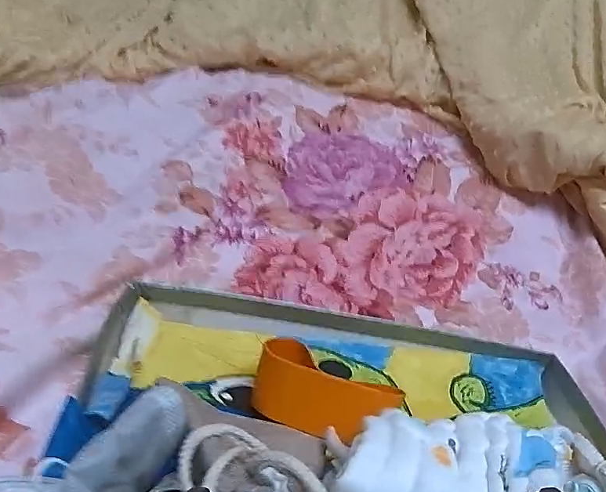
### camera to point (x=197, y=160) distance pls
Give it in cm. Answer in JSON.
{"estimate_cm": 56.2}

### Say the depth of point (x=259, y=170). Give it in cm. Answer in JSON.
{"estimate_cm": 58.7}

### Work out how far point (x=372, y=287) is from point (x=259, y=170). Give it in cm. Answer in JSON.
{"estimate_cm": 16.5}

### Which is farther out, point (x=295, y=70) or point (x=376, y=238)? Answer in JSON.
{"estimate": "point (x=295, y=70)"}

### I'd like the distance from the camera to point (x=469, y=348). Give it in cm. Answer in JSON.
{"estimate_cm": 46.4}

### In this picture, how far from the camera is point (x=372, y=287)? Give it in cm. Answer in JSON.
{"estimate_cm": 54.2}

